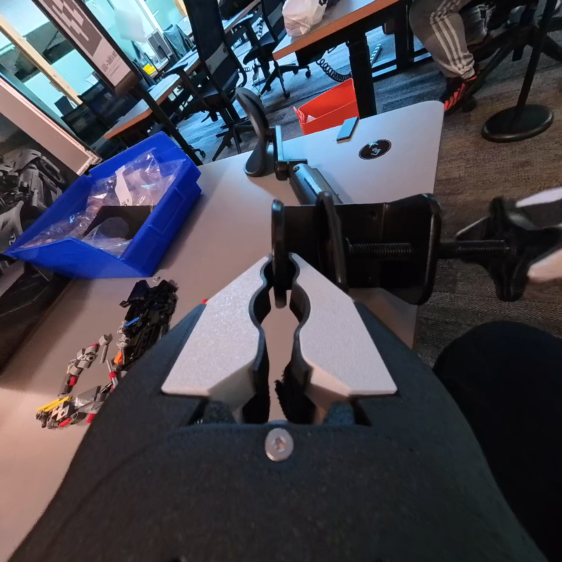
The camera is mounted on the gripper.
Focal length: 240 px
[request] How far into the scene is the point at (x=79, y=311), counting from the camera? Roughly is fine.
[reply] 0.39 meters
[request] If I'm looking through this camera, how far away is the point at (x=90, y=355)? Roughly is fine.
[reply] 0.30 meters
[request] Relative to the camera, is the point at (x=282, y=232) farther off than the point at (x=455, y=363)? Yes or no?
[reply] no
[request] camera to the point at (x=502, y=342) distance pls
Roughly is fine.
[reply] 0.33 meters
